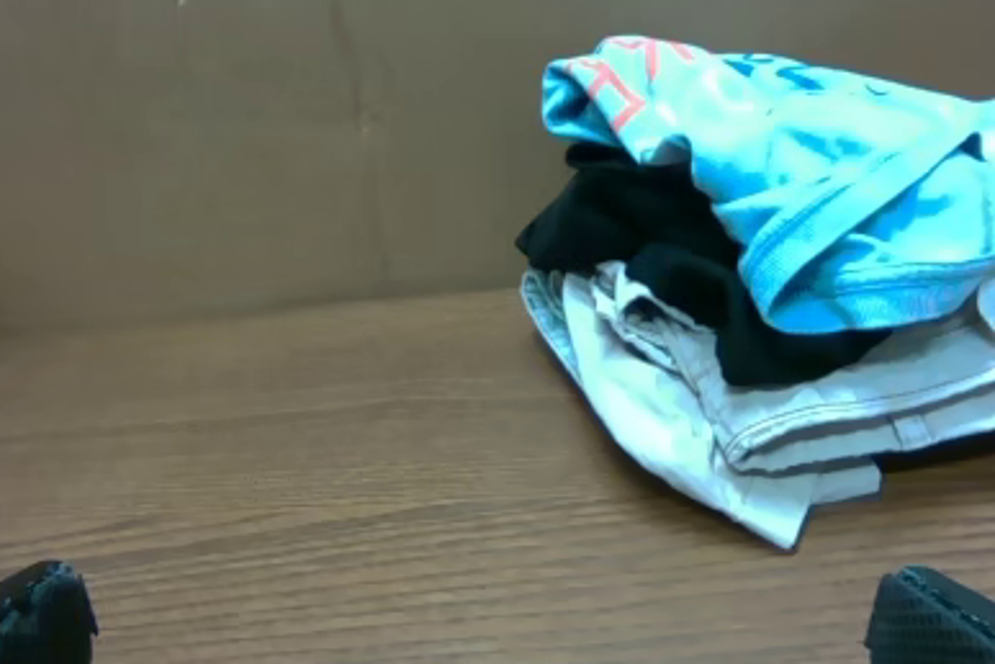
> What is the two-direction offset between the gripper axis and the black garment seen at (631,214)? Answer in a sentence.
The in-plane displacement from the gripper axis to the black garment seen at (631,214) amounts to 7.7 cm to the right and 6.8 cm down.
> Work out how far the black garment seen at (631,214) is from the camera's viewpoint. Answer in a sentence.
From the look of it, the black garment is 43.5 cm from the camera.
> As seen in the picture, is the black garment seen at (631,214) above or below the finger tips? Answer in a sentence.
The black garment seen at (631,214) appears above the finger tips in the picture.
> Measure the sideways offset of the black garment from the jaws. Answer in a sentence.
The left-right offset of the black garment with respect to the end effector is 7.7 cm to the right.
